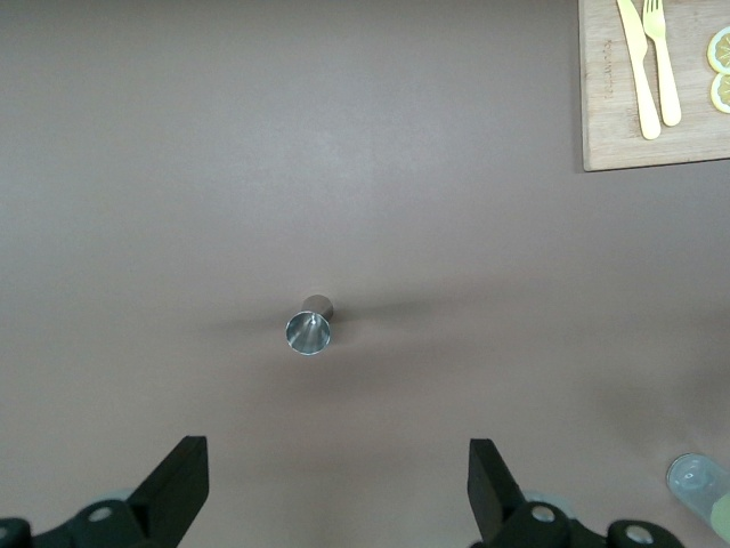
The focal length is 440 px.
Lateral offset direction of the metal jigger near (x=308, y=330) relative to the TCP: left or right?

Left, as far as I can tell.

how much further does the gripper need to advance to be level with the metal jigger near (x=308, y=330)
Report lengths in centimeters.

The metal jigger near (x=308, y=330) is 31.9 centimetres ahead.

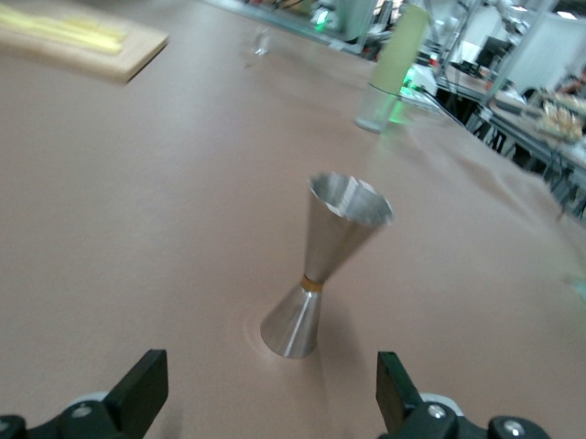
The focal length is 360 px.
Lateral offset direction of the metal jigger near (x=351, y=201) relative to the TCP: left or right?

Right, as far as I can tell.

how much further does the gripper need to advance to be level with the metal jigger
Report lengths in centimeters.

The metal jigger is 4.0 centimetres ahead.

